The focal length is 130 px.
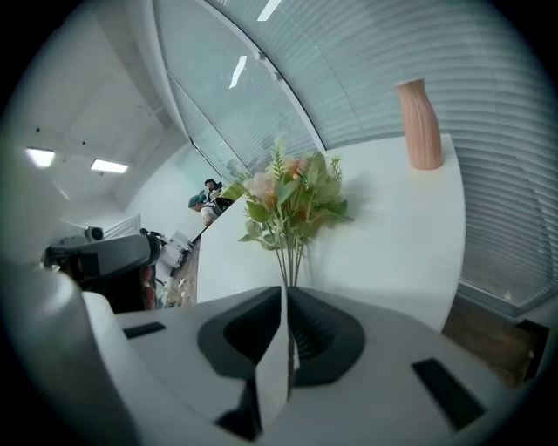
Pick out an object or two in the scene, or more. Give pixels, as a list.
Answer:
- flowers [292, 196]

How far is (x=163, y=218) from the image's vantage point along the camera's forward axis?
290.3cm

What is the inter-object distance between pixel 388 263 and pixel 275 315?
0.450 feet

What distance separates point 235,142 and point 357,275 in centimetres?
125.7

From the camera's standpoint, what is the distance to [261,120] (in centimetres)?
58.7

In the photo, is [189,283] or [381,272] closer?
[381,272]

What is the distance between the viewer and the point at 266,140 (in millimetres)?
716

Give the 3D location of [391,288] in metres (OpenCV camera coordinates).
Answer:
(0.119, 0.071, 0.107)

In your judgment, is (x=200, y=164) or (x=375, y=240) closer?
(x=375, y=240)

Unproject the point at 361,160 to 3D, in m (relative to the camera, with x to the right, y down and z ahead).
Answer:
(0.203, -0.154, 0.282)

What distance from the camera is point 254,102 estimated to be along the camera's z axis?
506 millimetres

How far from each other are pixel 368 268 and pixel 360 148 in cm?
35.1

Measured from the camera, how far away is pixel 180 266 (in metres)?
2.752

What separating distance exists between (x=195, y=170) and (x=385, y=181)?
4000 mm

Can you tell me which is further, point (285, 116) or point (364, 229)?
point (285, 116)

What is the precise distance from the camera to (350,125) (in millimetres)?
324

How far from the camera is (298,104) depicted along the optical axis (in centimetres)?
37.2

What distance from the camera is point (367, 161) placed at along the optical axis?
0.873 feet
